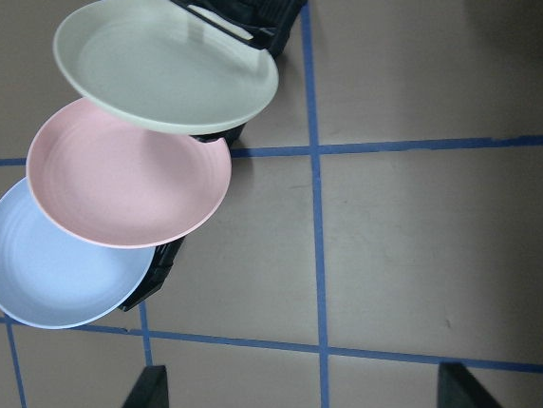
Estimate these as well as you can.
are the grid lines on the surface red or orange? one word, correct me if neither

blue

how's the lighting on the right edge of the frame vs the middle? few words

darker, in shadow

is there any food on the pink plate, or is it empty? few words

empty, nothing on it

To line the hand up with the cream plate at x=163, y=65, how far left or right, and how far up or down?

11.1cm to the left, then 16.9cm up

